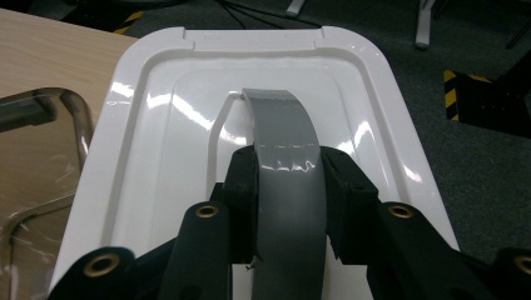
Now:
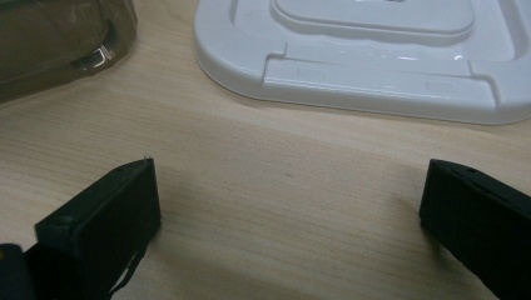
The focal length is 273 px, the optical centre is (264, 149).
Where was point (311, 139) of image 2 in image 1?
out of view
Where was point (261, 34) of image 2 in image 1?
out of view
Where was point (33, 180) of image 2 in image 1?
out of view
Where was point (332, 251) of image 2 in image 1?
out of view
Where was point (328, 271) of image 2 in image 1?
out of view
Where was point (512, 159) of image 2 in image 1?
out of view
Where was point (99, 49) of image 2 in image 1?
out of view
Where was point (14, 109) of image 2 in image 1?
out of view
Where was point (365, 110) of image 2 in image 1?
out of view
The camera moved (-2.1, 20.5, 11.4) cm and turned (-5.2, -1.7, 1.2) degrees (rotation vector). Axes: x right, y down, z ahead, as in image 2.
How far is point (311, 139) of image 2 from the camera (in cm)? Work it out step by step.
In image 1: out of view, so can't triangulate
Depth ~ 11.2 cm
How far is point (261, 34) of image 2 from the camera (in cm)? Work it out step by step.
In image 1: out of view, so can't triangulate
Depth ~ 13.0 cm
